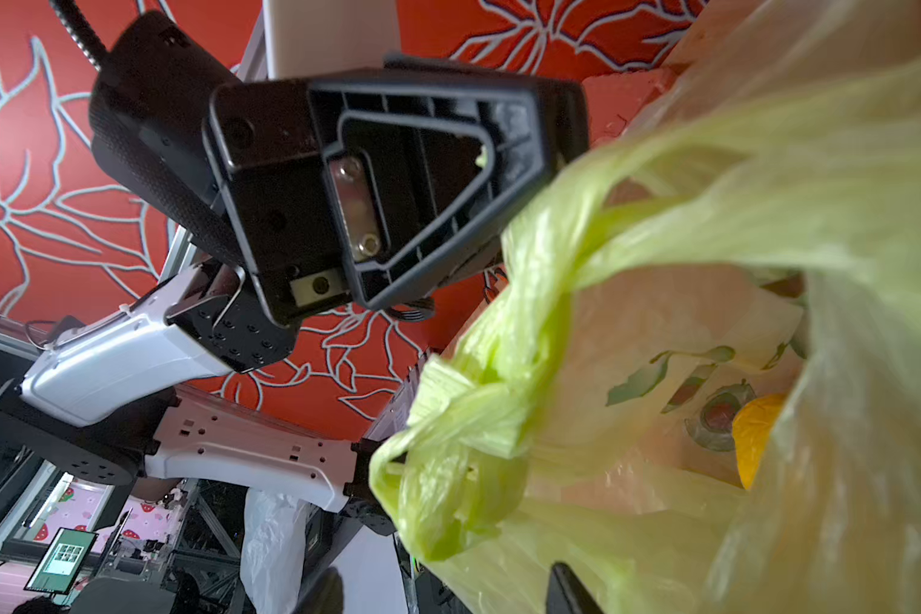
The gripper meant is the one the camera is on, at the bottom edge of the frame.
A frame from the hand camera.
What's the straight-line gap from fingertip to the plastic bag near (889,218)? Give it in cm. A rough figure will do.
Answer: From the fingertips, the distance to the plastic bag near (889,218) comes to 10cm.
